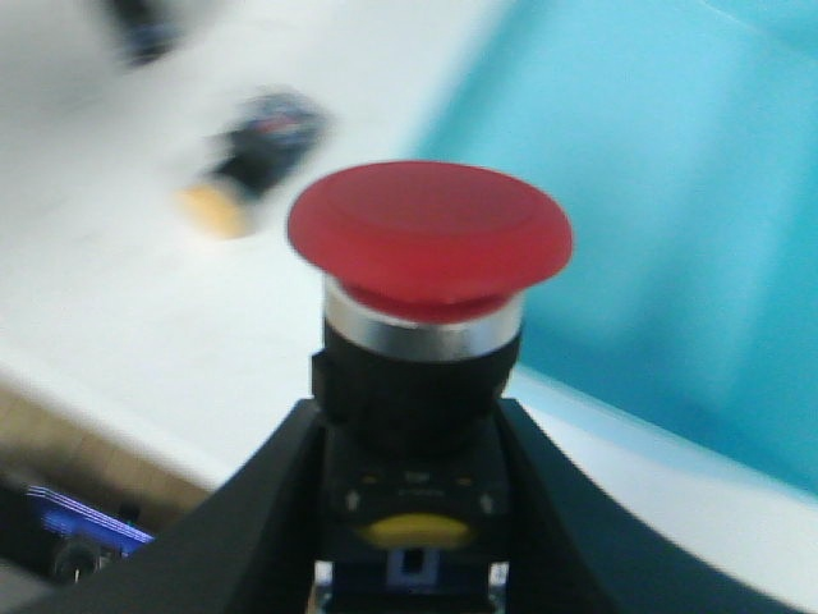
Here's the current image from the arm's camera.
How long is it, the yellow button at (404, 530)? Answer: Approximately 0.015 meters
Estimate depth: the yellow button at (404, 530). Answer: Approximately 0.087 meters
